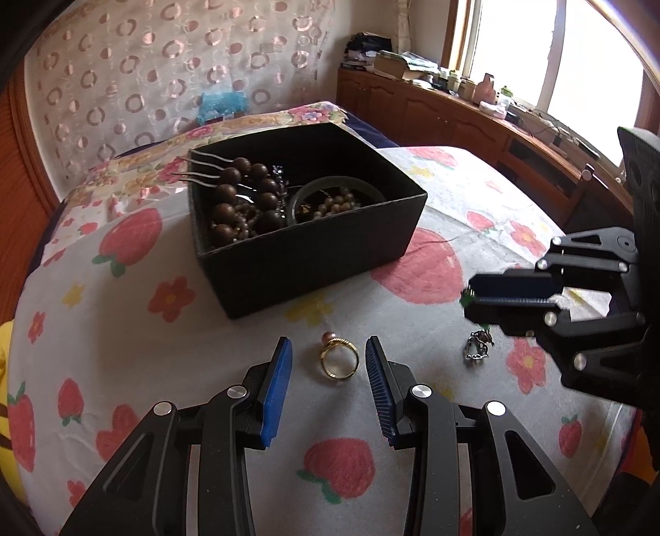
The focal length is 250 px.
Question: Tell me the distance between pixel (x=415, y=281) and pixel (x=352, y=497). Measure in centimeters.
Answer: 13.9

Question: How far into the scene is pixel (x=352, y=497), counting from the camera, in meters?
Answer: 0.088

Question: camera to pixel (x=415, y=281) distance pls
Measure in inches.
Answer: 6.6

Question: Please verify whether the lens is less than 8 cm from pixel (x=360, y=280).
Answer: Nope

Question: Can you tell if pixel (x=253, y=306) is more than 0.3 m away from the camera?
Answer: Nope

